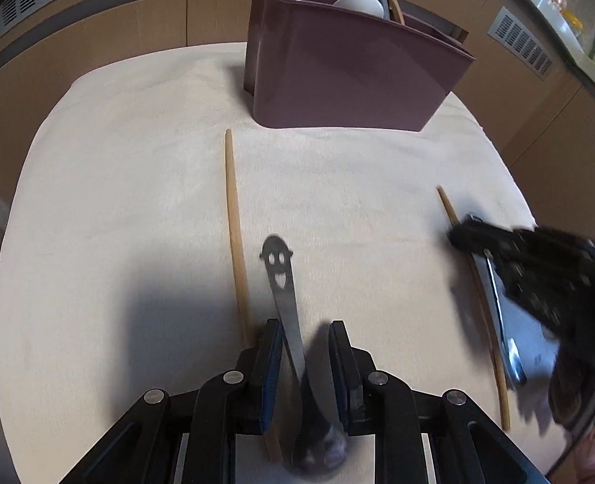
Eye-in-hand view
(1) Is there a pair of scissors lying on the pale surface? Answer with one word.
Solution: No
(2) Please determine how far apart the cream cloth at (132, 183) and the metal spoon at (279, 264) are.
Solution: 11 cm
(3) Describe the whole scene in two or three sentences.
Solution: A pale, cloth-like surface holds slim wooden sticks and metal spoons, with a dark purple container standing at the far side. Black gripper jaws reach in from the bottom of the picture around one of the spoons. Another black gripper reaches in from the right, near a second stick and spoon.
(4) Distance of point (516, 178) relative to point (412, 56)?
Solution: 73 cm
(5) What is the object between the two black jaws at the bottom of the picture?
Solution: It is a metal spoon with a face cut out of its handle.
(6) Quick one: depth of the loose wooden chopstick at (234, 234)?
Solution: 14 cm
